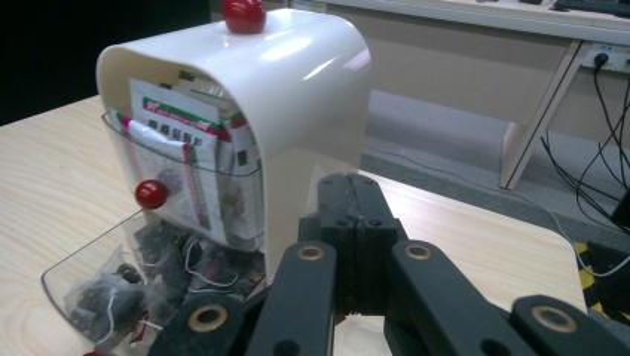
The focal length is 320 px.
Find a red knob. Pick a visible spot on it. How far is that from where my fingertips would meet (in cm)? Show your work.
Where the fingertips would meet: pixel (340, 196), depth ≈ 11.2 cm
Red knob: pixel (152, 195), depth ≈ 18.2 cm
Forward = object depth - fingertip depth = 18.2 - 11.2 = 7.0 cm
Right of the fingertips ≈ -10.0 cm
Down from the fingertips ≈ 0.3 cm
Distance = √(forward² + right² + down²) = √(7.0² + (-10.0)² + 0.3²) = 12.2 cm
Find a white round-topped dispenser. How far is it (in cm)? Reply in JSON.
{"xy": [305, 95], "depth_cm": 18.1}
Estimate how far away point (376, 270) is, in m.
0.08
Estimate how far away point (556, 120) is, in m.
1.28
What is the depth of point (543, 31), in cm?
112.1
